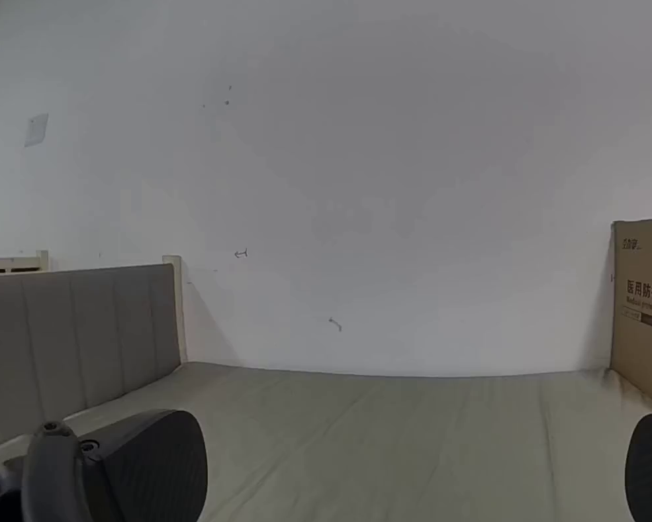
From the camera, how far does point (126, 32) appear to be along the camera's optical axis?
1454mm

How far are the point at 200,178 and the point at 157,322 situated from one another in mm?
526

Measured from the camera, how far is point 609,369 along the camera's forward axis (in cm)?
94.4

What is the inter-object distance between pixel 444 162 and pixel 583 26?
2.483ft

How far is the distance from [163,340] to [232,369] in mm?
258

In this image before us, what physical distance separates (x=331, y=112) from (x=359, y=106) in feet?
0.316

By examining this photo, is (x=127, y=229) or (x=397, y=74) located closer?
(x=397, y=74)

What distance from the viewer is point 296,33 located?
4.020 ft

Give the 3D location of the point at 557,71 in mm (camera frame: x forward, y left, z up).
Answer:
(978, -748, 642)

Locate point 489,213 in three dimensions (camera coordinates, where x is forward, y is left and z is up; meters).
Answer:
(1.076, -0.501, 0.145)

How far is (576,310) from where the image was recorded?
1010 millimetres

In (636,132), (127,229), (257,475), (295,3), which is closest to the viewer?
(257,475)

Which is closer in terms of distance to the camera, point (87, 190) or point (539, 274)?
point (539, 274)

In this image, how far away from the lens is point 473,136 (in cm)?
107.7

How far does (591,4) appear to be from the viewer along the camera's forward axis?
2.987 ft

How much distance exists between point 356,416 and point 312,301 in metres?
0.451

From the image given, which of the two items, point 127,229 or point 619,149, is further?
point 127,229

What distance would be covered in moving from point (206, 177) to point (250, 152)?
0.197 metres

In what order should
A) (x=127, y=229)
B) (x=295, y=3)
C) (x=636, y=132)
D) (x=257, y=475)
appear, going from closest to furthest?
(x=257, y=475) < (x=636, y=132) < (x=295, y=3) < (x=127, y=229)

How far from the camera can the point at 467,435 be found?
728 millimetres

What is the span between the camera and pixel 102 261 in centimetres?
148.6

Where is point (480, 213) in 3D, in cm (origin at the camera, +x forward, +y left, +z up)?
(108.4, -47.3, 14.5)

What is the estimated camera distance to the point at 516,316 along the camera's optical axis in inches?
41.98
